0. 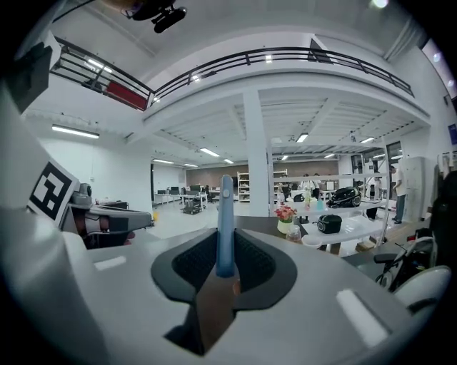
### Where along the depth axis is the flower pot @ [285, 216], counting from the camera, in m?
0.62 m.

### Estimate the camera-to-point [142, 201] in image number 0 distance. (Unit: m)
2.96 m.

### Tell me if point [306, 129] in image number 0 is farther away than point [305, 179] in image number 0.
Yes.

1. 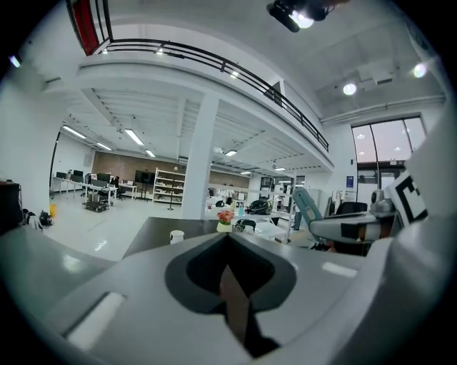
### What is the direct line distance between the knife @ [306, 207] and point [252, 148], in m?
3.57 m.

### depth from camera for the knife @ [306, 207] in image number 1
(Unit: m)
0.16 m.

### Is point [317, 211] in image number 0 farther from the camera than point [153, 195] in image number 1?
No.

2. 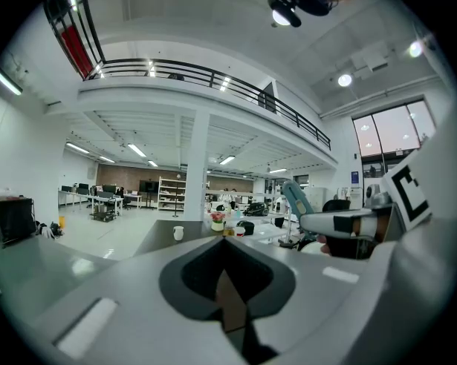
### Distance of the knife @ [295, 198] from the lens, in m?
0.17 m.

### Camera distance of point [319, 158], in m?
2.87 m.

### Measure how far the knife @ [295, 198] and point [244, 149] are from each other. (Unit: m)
3.18 m.

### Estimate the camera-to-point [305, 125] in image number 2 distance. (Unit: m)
3.05 m.

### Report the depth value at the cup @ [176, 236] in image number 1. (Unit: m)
0.48 m.

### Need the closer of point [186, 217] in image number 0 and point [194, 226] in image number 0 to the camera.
Point [194, 226] in image number 0.

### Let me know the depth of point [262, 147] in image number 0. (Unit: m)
1.14 m.

